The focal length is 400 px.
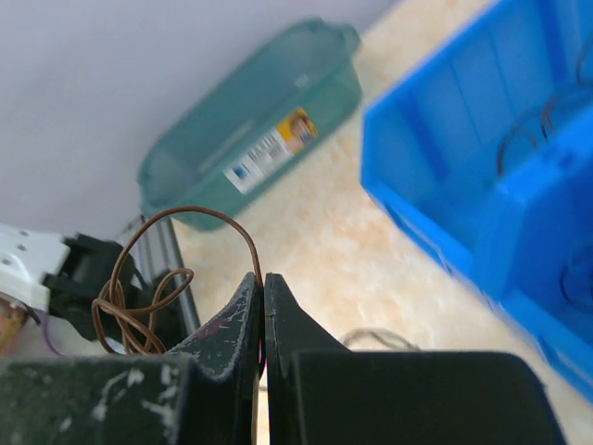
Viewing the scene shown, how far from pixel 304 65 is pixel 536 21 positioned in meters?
0.383

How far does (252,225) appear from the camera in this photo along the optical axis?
51.8cm

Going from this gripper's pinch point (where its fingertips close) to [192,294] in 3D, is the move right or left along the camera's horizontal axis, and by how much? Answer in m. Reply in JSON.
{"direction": "left", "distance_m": 0.121}

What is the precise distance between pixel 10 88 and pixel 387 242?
57.0 centimetres

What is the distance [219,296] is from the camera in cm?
47.0

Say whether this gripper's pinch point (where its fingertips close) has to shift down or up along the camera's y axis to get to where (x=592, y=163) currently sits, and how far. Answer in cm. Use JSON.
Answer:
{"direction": "up", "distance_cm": 5.1}

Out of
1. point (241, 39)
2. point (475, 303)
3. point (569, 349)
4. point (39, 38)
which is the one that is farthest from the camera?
point (241, 39)

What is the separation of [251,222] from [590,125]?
1.249 feet

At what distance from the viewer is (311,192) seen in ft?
1.614

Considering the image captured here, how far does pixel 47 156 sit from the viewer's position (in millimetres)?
617

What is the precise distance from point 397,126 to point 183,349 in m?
0.296

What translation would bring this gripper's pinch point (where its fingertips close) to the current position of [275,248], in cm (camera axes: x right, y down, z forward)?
(-1.4, 0.9, 31.7)

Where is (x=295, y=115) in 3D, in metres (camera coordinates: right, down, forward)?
(-0.002, -0.128, 0.483)

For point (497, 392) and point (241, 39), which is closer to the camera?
point (497, 392)

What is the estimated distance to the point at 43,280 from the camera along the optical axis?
360 mm

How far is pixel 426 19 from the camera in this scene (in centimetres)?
58.7

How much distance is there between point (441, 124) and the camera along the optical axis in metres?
0.349

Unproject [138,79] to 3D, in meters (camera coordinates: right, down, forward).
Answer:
(-0.248, -0.224, 0.616)

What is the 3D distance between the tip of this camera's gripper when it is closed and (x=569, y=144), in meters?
0.173

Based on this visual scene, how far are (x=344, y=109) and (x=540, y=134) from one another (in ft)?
0.775

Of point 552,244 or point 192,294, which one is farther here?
point 192,294

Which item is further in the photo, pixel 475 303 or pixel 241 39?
pixel 241 39

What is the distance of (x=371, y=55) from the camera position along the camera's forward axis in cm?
61.6

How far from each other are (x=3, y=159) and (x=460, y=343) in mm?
674

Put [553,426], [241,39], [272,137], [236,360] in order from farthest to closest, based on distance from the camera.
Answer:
1. [241,39]
2. [272,137]
3. [236,360]
4. [553,426]

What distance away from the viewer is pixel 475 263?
243 millimetres

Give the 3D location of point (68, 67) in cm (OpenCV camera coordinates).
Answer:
(-33.7, -22.9, 57.2)
